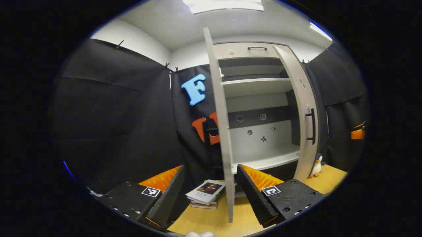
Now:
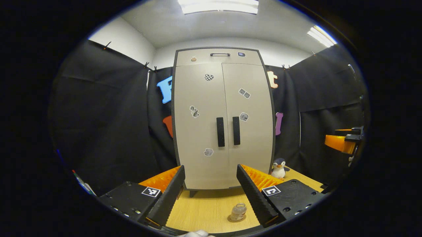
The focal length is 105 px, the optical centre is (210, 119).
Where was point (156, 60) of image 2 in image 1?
[174, 62]
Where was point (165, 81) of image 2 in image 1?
[191, 81]
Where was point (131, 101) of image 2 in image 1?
[154, 104]
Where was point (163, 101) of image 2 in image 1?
[191, 103]
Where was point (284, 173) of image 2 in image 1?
[320, 168]
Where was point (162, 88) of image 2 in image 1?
[188, 89]
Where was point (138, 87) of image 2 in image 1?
[161, 89]
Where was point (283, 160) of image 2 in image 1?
[321, 155]
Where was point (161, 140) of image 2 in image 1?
[191, 144]
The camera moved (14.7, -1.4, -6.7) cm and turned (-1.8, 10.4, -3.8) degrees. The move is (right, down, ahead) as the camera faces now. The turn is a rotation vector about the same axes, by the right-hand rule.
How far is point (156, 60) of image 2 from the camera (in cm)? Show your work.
Match in image 1: (174, 62)
Lens distortion: too large to triangulate
Depth ≈ 148.9 cm
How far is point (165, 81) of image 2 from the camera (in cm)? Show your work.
Match in image 1: (191, 81)
Lens distortion: too large to triangulate
Depth ≈ 105.1 cm
